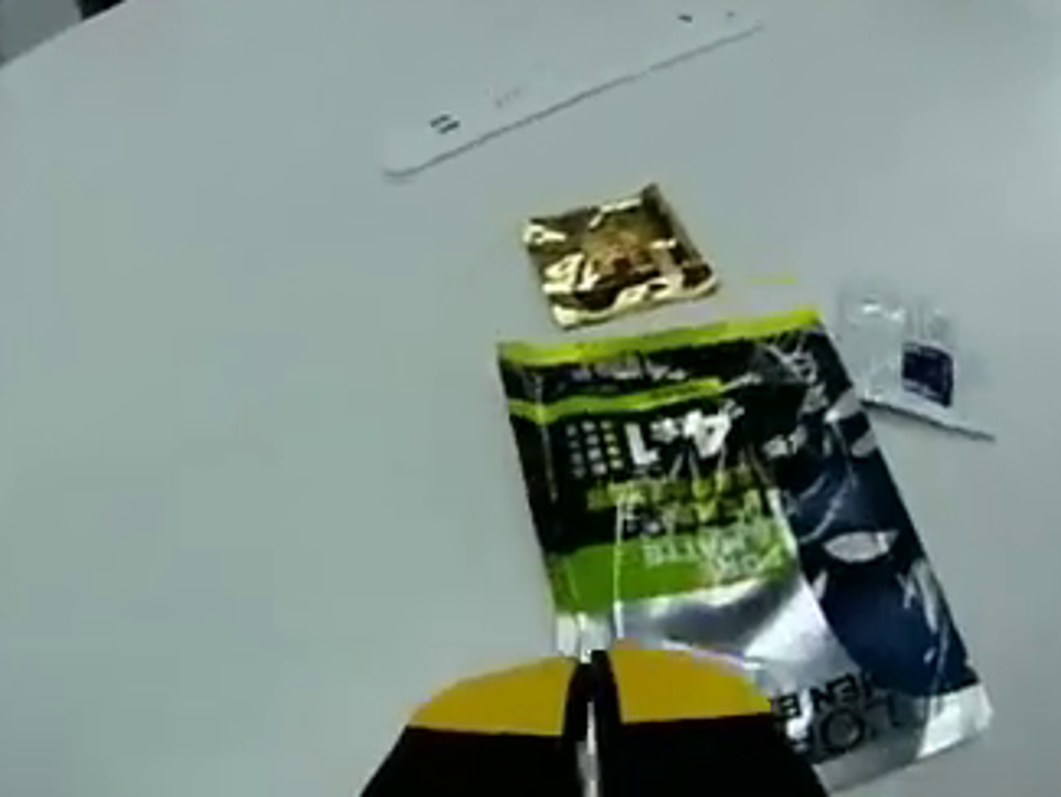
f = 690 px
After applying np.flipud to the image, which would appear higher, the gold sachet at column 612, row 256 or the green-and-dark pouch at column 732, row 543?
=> The green-and-dark pouch.
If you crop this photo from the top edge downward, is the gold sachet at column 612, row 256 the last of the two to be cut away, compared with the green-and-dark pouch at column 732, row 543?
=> No.
